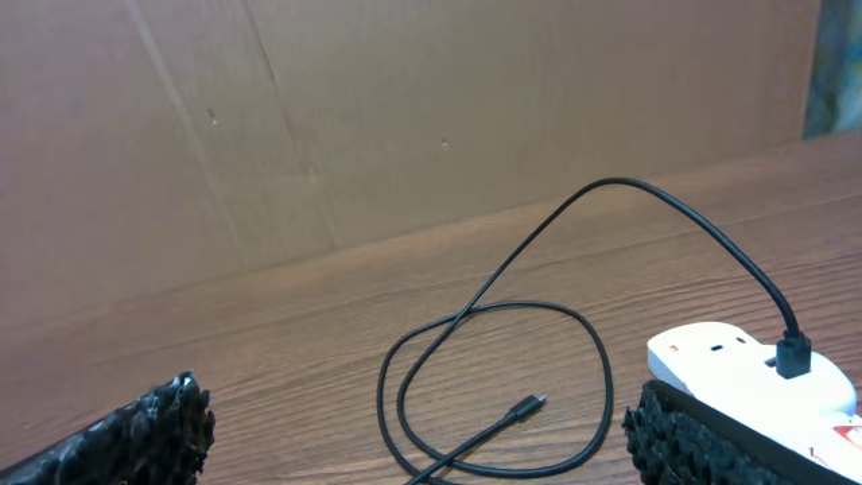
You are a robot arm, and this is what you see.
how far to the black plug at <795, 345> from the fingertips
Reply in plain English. The separation between the fingertips and the black plug at <795, 345> measures 8.2 in.
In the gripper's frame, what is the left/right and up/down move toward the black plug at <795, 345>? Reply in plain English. The in-plane displacement from the gripper axis to the black plug at <795, 345> amounts to 6.9 in to the right and 2.4 in down.
